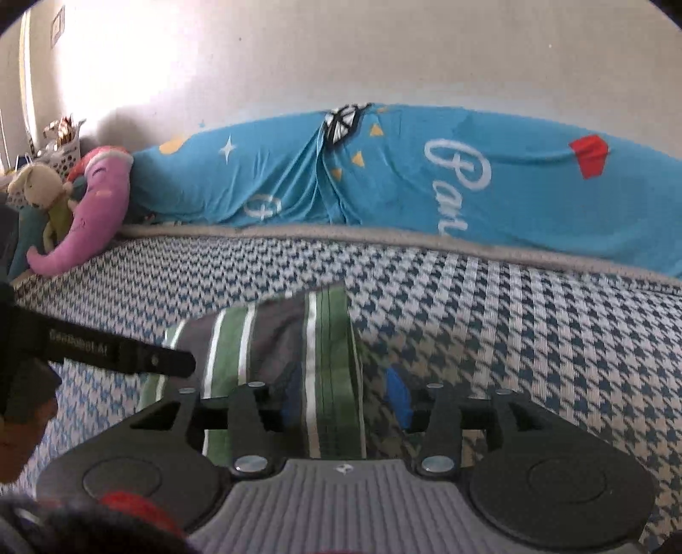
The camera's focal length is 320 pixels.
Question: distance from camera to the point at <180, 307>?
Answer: 333 mm.

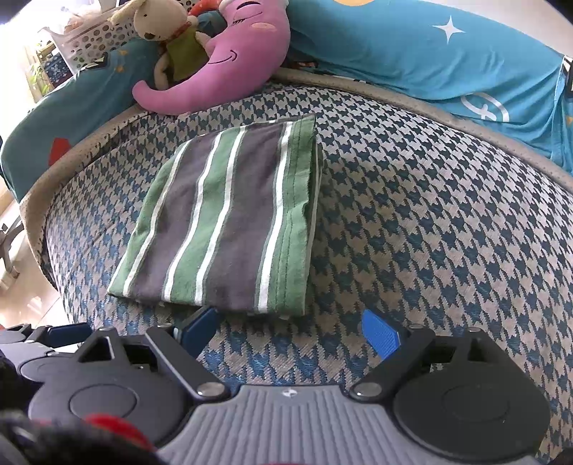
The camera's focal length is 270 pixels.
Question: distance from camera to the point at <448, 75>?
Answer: 275 mm.

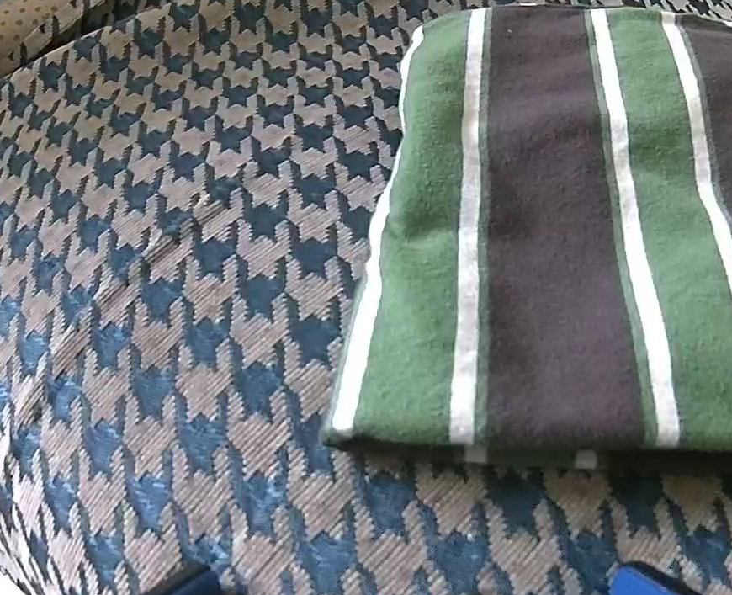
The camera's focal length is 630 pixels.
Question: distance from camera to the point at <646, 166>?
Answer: 187 mm.

